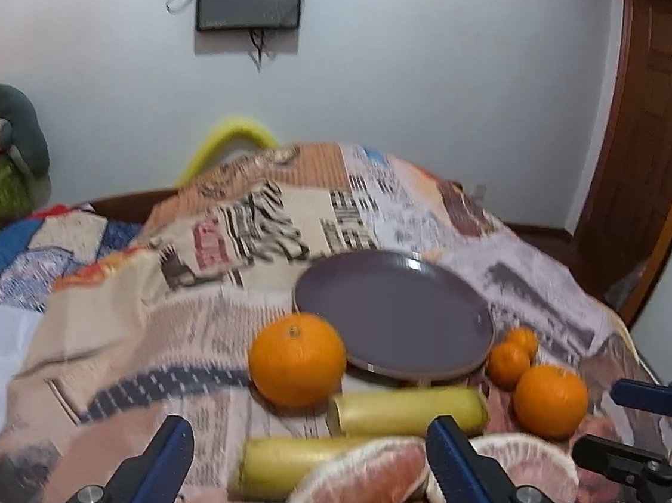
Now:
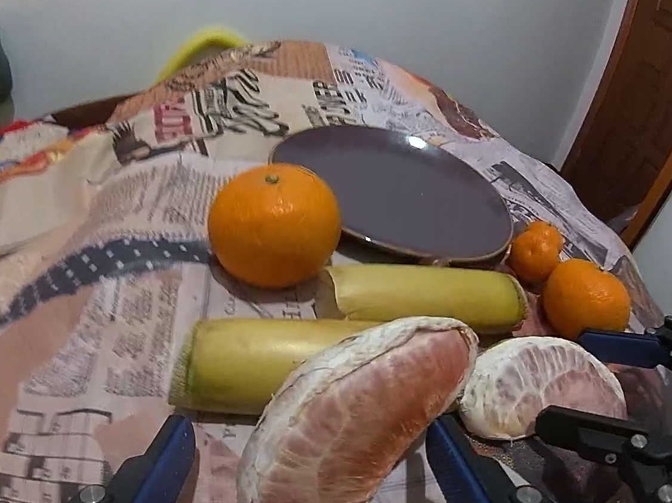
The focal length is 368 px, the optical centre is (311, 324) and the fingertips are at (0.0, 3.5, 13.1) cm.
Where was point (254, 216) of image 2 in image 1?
[282, 363]
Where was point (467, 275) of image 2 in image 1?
[442, 394]
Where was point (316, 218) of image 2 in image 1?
[327, 361]
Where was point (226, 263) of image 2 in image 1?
[262, 390]
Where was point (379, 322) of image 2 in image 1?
[365, 440]
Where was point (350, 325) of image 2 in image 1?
[347, 442]
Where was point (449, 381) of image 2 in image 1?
[407, 479]
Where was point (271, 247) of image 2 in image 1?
[295, 383]
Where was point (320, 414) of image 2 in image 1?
[321, 499]
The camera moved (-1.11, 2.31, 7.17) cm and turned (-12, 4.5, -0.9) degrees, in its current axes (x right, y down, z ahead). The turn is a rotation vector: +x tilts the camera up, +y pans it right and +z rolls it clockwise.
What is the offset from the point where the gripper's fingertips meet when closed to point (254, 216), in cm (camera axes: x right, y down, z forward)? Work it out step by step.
In image 1: (282, 363)
Lens distortion: small
With the camera's turn undone = (282, 363) rotated by (12, -4.5, 0.9) degrees = (253, 285)
Parallax in y = 285 − 216 = 69 px
Pixels from centre = 285 − 324 = -39 px
Depth = (focal length × move down − pixels from centre × move ahead) / parallax = (368 × 2.31 − (-39) × 7.17) / 69 = (850.08 − (-279.63)) / 69 = 1129.71 / 69 = 16.4 cm
Right of the camera ≈ -2.7 cm
Down from the camera ≈ -5.0 cm
From the fingertips = (right, down, depth) − fingertips = (-2.7, -5.0, 16.4) − (0.0, 3.5, 13.1) = (-2.7, -8.5, 3.3) cm
Between the fingers? no
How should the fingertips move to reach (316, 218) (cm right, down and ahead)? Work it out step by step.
In image 1: (327, 361)
Lens distortion: small
With the camera's turn undone = (327, 361) rotated by (12, -4.5, 0.9) degrees = (298, 284)
Parallax in y = 284 − 218 = 66 px
Pixels from centre = 284 − 324 = -40 px
Depth = (focal length × move down − pixels from centre × move ahead) / parallax = (368 × 2.31 − (-40) × 7.17) / 66 = (850.08 − (-286.8)) / 66 = 1136.88 / 66 = 17.2 cm
Right of the camera ≈ 0.2 cm
Down from the camera ≈ -5.2 cm
From the fingertips = (right, down, depth) − fingertips = (0.2, -5.2, 17.2) − (0.0, 3.5, 13.1) = (0.2, -8.7, 4.1) cm
Between the fingers? no
